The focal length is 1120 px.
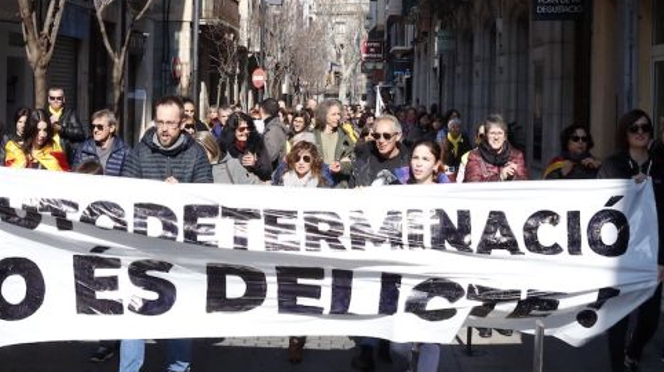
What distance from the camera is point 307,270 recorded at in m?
6.73

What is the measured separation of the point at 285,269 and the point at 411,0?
3062 cm

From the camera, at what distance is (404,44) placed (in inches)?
1982

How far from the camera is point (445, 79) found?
104 ft

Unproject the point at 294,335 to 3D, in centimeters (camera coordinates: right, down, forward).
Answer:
(-23, 91, 675)

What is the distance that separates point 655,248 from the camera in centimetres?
666

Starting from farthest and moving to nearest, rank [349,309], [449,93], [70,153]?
[449,93]
[70,153]
[349,309]

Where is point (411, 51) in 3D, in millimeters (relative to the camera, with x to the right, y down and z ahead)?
(3369, -5730, 48048)

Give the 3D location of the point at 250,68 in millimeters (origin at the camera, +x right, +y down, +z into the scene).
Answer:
(-3975, -5708, 54088)

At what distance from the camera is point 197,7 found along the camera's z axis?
23.1m

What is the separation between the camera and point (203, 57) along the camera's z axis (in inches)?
1596

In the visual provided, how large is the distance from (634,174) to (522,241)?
105 centimetres

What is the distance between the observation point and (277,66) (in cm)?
5842

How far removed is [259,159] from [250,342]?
2.91m

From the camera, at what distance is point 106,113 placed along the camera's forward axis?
8888mm

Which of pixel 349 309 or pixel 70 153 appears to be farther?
pixel 70 153

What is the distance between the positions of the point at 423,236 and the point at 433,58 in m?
28.9

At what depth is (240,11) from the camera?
1827 inches

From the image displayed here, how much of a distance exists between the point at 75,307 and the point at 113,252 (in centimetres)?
40

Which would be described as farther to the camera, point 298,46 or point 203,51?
point 298,46

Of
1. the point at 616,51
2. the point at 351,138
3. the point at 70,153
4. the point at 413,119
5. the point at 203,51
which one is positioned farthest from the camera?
the point at 203,51

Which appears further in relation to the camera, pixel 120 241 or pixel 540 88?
pixel 540 88

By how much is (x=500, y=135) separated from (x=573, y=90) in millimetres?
6809
